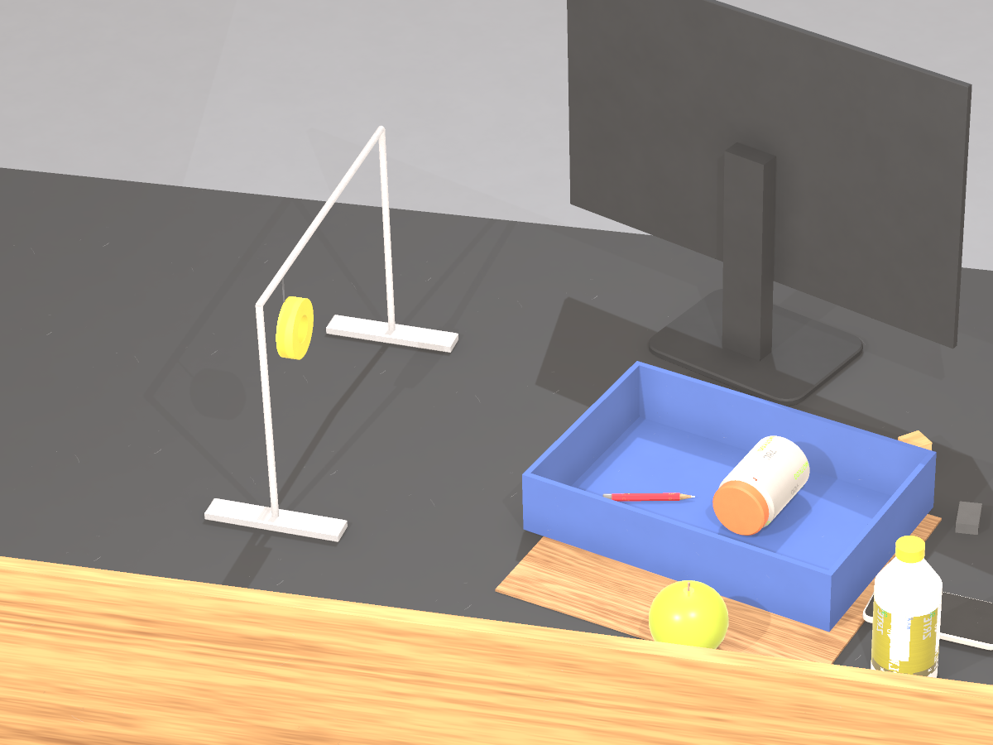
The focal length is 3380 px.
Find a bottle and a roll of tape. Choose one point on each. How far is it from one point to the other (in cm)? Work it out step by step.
Bottle: at (907, 612), depth ≈ 346.7 cm
Roll of tape: at (295, 328), depth ≈ 370.5 cm
Offset across the image ≈ 70.6 cm
Depth offset = 370.5 - 346.7 = 23.8 cm
Total distance = sqrt(offset across the image^2 + depth offset^2) = sqrt(70.6^2 + 23.8^2) = 74.5 cm
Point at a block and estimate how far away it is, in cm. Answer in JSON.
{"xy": [968, 517], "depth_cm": 375.5}
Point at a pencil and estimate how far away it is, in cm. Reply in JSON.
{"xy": [646, 497], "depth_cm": 380.5}
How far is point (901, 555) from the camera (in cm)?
345.5
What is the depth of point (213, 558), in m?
3.751
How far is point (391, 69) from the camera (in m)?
6.561
